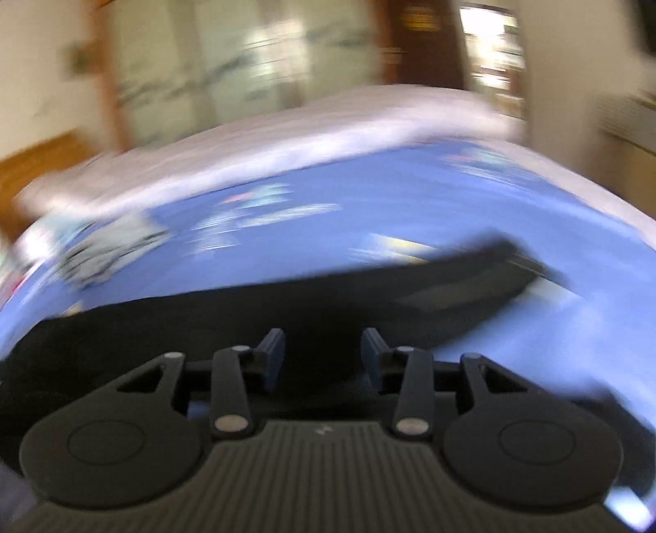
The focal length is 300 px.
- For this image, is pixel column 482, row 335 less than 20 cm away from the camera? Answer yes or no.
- no
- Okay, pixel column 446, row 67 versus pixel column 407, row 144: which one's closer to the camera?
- pixel column 407, row 144
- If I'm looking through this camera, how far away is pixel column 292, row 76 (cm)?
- ~195.5 cm
